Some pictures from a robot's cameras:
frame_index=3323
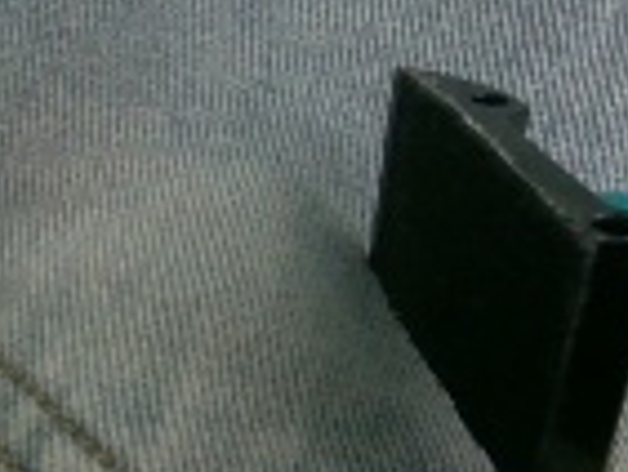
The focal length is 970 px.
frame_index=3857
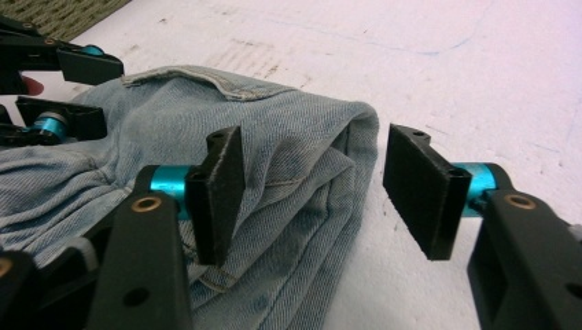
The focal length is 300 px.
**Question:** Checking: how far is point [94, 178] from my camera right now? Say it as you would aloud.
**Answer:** Fifteen centimetres

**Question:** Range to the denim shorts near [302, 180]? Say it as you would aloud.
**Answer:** Twelve centimetres

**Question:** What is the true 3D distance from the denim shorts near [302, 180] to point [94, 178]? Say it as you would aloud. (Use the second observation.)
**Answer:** Eleven centimetres

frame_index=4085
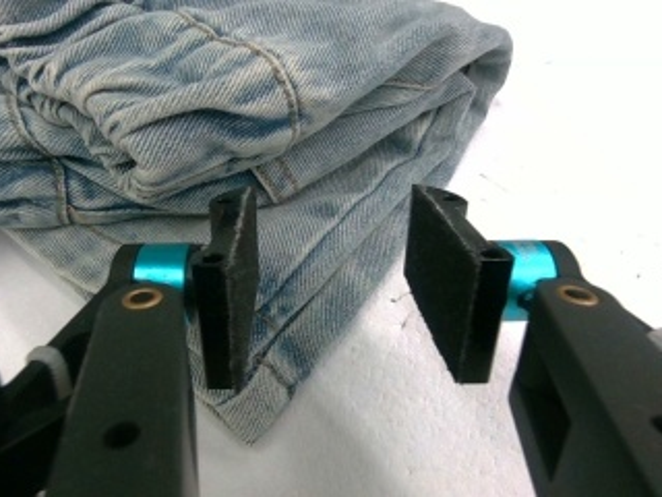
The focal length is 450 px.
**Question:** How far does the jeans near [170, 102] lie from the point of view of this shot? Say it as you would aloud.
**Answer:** Eleven centimetres

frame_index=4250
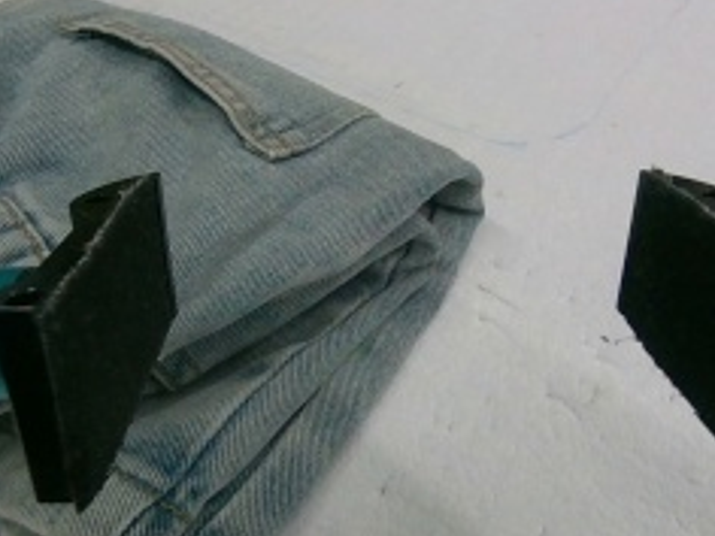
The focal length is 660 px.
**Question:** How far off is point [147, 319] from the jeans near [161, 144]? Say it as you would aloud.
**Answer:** Nine centimetres

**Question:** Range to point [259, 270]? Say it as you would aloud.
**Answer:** Fifteen centimetres

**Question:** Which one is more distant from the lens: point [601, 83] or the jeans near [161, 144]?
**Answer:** Point [601, 83]

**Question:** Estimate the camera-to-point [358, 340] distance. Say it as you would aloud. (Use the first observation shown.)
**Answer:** Ten centimetres

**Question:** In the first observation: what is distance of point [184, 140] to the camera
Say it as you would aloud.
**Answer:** Eleven centimetres

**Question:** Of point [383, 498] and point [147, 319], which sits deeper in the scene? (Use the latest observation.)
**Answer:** Point [383, 498]

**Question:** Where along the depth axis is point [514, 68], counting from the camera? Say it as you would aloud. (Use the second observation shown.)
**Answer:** Nineteen centimetres

